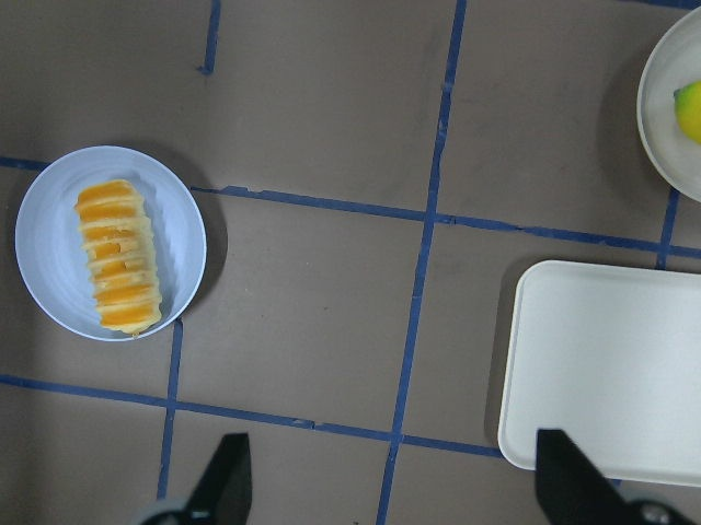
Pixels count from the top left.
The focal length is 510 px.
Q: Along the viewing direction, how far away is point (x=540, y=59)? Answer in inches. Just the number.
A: 19.7
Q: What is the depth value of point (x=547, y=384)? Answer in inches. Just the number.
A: 20.8
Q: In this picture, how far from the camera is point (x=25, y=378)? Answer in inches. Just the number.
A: 22.1
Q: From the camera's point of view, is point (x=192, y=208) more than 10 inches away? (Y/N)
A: Y
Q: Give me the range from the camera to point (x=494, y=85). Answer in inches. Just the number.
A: 19.9
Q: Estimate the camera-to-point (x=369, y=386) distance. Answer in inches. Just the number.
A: 21.3
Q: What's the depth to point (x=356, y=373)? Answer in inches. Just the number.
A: 21.3
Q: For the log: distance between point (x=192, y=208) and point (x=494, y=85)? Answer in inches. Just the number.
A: 12.9
